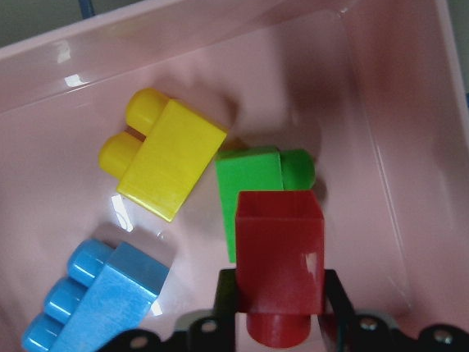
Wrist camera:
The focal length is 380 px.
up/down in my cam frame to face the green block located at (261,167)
Up.
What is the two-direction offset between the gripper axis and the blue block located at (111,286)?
9.5 cm to the left, 2.9 cm down.
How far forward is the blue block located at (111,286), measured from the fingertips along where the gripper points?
About 6.6 cm.
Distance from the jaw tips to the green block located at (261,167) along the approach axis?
About 6.2 cm.
